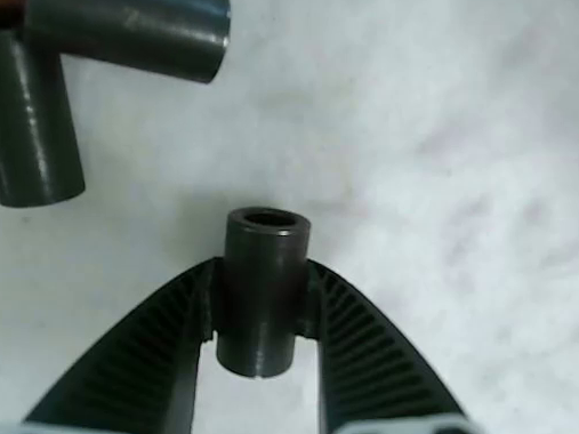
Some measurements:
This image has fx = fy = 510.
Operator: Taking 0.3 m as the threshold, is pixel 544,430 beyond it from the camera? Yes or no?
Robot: no
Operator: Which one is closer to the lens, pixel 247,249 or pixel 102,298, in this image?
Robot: pixel 247,249
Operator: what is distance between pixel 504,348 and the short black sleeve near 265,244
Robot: about 0.096 m
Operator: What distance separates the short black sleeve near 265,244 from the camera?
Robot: about 0.119 m
